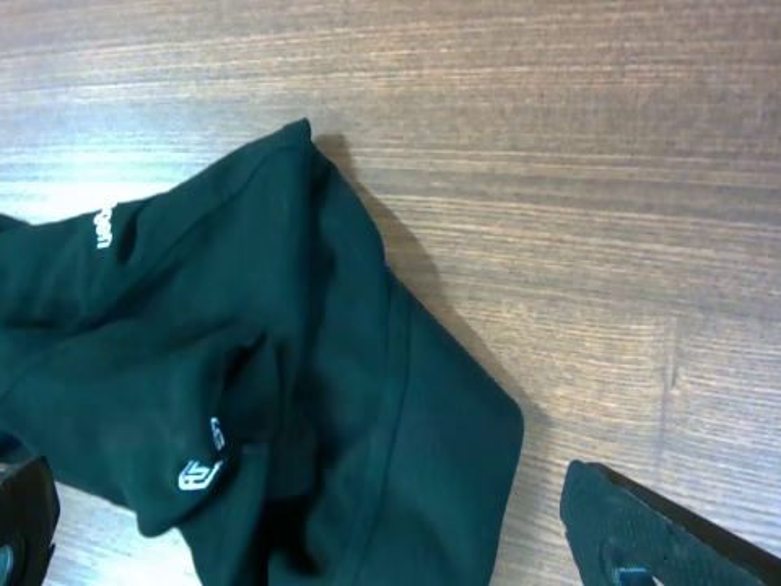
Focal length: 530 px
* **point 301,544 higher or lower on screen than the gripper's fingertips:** lower
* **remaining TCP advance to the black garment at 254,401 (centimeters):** 12.1
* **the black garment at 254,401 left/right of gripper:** left
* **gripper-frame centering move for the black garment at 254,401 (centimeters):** left by 3.0 and down by 7.0
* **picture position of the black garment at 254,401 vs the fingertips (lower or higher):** higher
